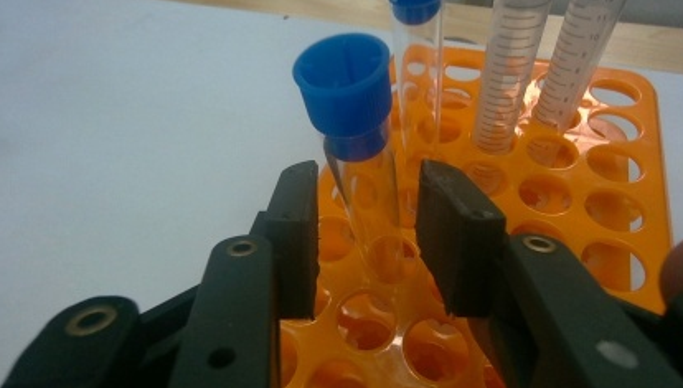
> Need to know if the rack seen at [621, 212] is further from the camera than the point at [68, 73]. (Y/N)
N
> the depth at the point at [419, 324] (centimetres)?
11.0 cm
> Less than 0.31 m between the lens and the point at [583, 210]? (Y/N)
Y
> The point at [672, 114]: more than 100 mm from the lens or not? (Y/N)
Y
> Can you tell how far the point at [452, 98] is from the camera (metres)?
0.173 m
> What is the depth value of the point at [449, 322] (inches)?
4.3 in
